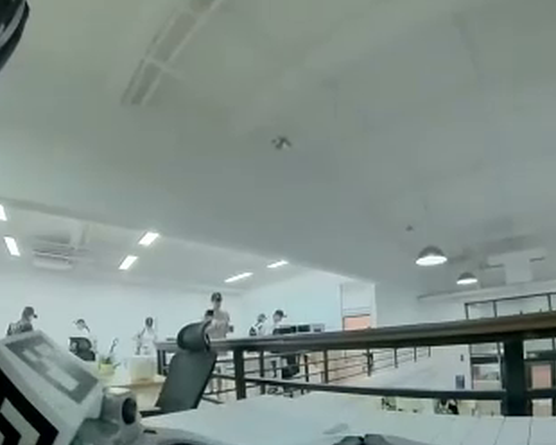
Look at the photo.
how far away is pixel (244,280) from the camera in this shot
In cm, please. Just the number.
583.7
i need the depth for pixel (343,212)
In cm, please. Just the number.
459.6
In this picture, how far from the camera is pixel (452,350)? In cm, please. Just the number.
533.6
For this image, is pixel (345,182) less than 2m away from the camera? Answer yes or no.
No.
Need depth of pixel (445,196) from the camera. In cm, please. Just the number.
406.9
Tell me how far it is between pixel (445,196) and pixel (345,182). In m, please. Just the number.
1.731
